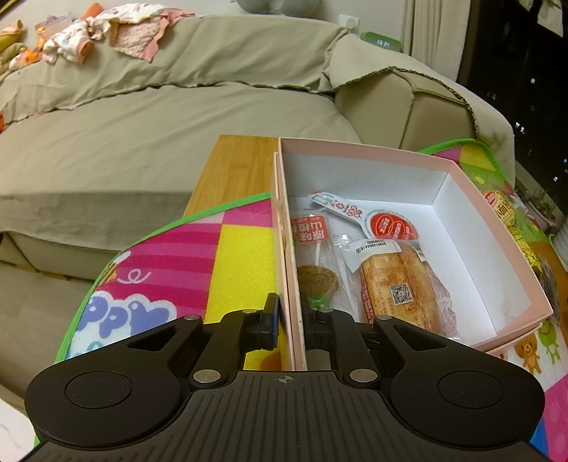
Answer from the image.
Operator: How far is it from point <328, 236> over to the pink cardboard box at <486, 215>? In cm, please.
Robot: 15.0
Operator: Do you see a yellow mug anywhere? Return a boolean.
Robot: False
